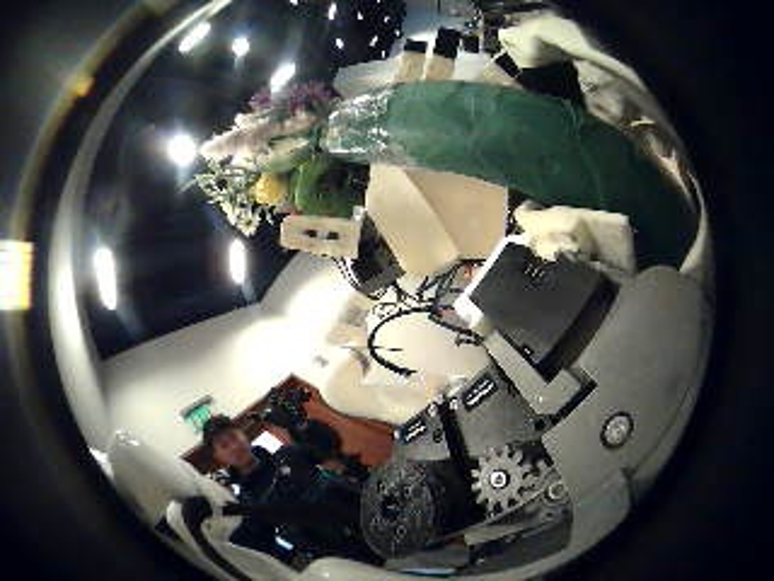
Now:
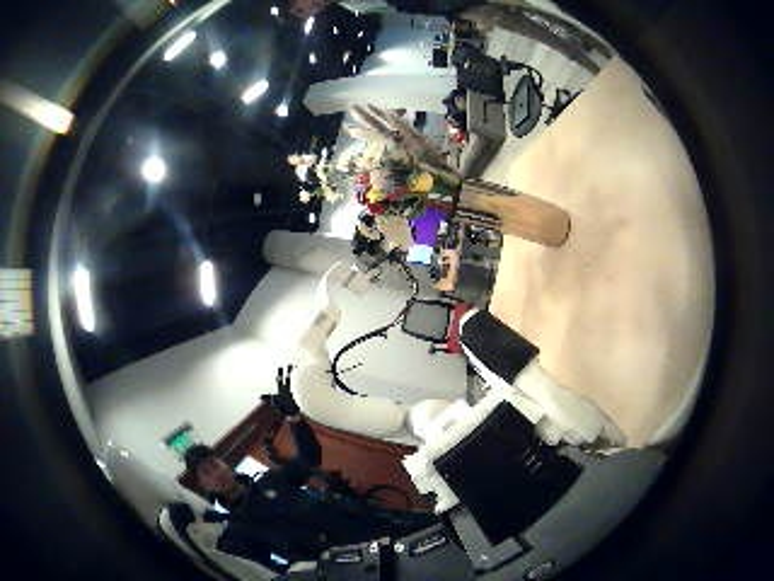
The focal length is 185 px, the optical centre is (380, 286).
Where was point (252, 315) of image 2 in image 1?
[281, 294]
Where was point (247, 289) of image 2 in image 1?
[276, 268]
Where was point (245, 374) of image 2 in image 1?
[271, 351]
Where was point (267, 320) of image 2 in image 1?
[296, 299]
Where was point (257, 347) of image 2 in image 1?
[285, 325]
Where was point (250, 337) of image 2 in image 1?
[278, 315]
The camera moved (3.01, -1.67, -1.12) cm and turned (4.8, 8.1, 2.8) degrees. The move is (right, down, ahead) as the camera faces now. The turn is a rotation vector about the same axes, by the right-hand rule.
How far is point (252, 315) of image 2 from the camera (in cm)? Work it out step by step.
In image 1: (281, 294)
Lens distortion: too large to triangulate
Estimated depth ≈ 240.1 cm
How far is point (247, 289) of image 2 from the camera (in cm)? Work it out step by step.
In image 1: (276, 268)
Lens distortion: too large to triangulate
Estimated depth ≈ 289.2 cm
